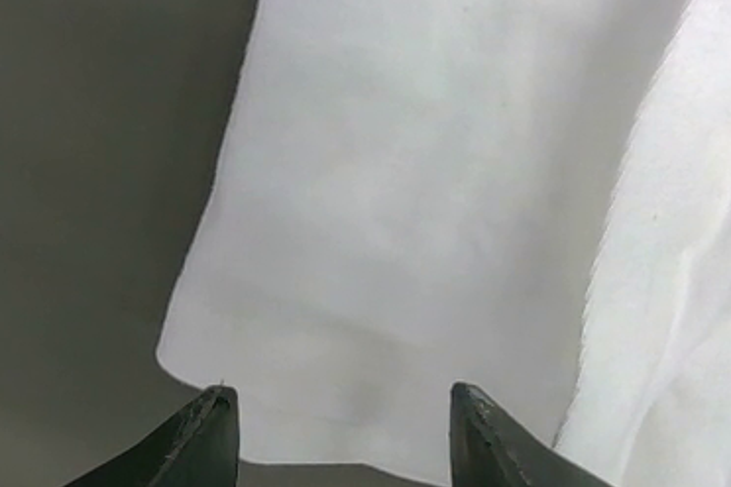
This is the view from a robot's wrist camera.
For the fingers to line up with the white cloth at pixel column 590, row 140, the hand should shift 1.8 inches to the right.
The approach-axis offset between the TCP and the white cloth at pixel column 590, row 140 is 1.4 inches.
